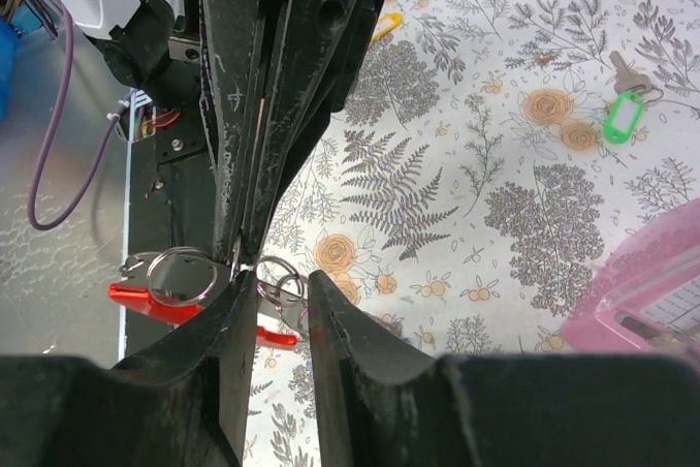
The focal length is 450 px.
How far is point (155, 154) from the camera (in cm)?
55.5
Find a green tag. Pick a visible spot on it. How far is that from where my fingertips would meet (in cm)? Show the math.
Where the fingertips would meet: pixel (281, 279), depth ~ 14.9 cm
Green tag: pixel (628, 107), depth ~ 37.5 cm
Ahead = object depth - fingertip depth = 37.5 - 14.9 = 22.6 cm
Right of the fingertips ~ 29.3 cm
Down from the fingertips ~ -11.7 cm
Total distance = sqrt(ahead**2 + right**2 + down**2) = sqrt(22.6**2 + 29.3**2 + (-11.7)**2) = 38.8 cm
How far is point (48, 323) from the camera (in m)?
0.520
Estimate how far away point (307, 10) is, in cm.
12.6
